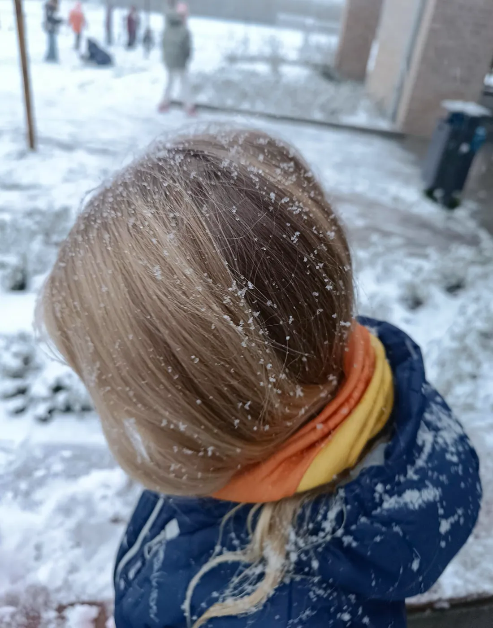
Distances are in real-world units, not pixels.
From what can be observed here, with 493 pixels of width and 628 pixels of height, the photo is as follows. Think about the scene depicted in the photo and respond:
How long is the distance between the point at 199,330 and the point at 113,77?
8800 mm

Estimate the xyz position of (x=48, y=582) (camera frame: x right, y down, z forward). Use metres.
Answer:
(-0.59, 0.79, 1.41)

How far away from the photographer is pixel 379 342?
1.00m

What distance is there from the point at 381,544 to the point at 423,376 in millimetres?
344

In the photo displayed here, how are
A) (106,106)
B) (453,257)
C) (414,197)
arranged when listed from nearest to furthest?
(453,257), (414,197), (106,106)

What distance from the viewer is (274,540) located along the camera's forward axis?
2.49 ft

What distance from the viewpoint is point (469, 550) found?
155 cm

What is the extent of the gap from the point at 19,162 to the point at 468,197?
4.46m

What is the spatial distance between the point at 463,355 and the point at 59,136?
15.7ft

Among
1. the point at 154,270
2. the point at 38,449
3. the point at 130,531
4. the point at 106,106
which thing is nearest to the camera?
the point at 154,270

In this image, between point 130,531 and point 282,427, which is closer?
point 282,427

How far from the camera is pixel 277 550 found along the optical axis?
75 cm

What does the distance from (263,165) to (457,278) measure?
2.71 m

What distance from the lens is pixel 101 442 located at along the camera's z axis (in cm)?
192

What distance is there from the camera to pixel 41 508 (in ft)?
5.33

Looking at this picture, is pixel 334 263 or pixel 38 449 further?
pixel 38 449

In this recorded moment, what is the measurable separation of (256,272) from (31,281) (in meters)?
2.38

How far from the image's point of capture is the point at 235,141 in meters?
0.84

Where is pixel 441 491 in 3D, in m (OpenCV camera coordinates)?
(0.32, 0.29, 0.78)

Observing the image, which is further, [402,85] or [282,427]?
[402,85]

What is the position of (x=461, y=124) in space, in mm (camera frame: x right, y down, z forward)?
(2034, -1788, 4508)

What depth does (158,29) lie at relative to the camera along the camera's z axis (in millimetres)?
11680

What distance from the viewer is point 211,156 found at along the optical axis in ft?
2.48
